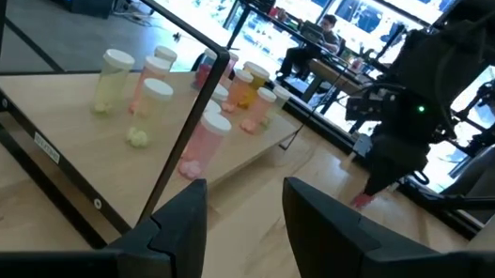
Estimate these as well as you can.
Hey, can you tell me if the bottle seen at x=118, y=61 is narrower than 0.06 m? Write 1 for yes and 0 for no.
1
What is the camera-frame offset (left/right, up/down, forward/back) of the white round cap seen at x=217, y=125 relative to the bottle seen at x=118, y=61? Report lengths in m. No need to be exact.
right by 0.09 m, down by 0.06 m, back by 0.02 m
